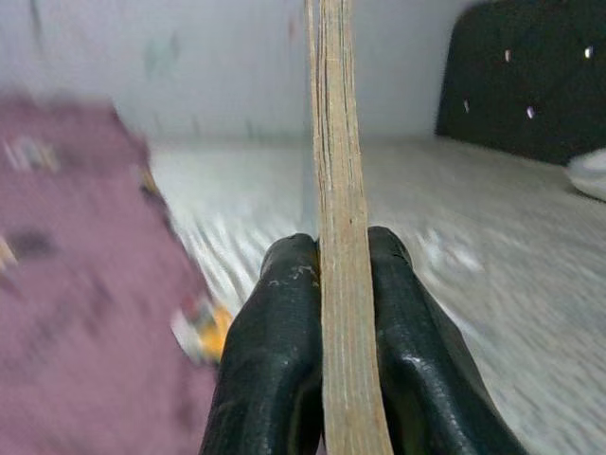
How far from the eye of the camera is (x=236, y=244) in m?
0.593

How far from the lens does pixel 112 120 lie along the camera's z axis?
1.070 metres

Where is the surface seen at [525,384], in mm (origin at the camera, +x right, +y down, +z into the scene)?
(195, 140, 343)

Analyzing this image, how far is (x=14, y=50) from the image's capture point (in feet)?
3.257

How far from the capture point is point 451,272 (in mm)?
537

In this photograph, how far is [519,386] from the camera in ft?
1.115

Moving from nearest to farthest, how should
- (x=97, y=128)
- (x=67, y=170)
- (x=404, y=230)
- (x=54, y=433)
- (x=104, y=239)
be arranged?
(x=54, y=433)
(x=104, y=239)
(x=404, y=230)
(x=67, y=170)
(x=97, y=128)

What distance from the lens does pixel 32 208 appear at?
617 mm

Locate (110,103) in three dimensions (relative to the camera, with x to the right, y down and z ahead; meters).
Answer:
(-0.581, -0.367, 1.136)

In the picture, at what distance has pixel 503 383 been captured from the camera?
343 mm

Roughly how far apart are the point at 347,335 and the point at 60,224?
0.626 meters

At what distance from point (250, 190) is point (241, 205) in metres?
0.102

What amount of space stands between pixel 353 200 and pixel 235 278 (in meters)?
0.441

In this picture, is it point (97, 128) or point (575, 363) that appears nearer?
point (575, 363)

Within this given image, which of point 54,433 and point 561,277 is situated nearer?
point 54,433

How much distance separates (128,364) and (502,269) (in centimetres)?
48.9

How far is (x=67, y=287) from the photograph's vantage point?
40.7 centimetres

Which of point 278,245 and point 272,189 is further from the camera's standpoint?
point 272,189

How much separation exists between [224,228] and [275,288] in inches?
23.03

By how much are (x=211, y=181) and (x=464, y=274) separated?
1.946 feet

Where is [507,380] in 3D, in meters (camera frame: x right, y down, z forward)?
(0.181, 0.138, 0.347)

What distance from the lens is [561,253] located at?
609mm

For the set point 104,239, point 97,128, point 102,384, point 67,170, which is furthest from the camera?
point 97,128
